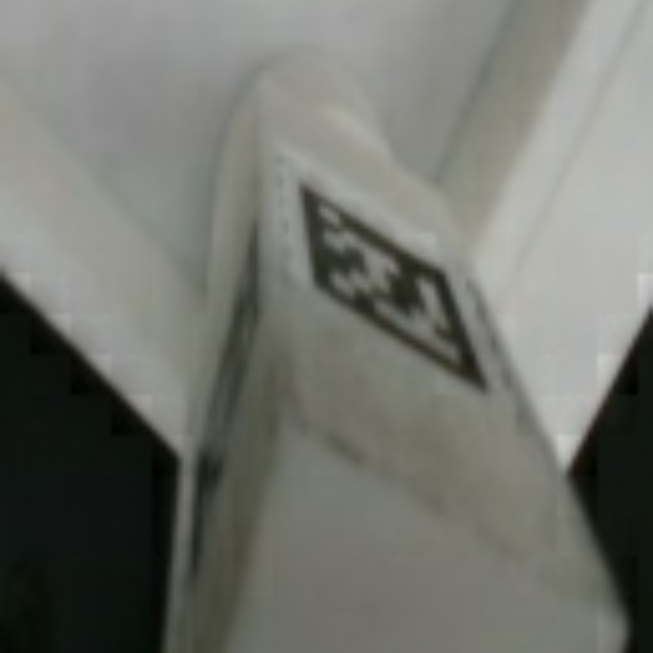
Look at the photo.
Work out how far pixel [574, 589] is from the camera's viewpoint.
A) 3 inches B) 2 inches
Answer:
A) 3 inches
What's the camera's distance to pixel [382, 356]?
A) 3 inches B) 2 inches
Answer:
A) 3 inches
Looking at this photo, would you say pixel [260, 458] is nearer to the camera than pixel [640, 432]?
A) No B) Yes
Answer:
B) Yes
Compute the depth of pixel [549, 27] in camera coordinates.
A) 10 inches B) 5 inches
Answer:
B) 5 inches
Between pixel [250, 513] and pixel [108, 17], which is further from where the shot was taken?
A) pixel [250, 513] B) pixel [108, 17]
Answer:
B) pixel [108, 17]
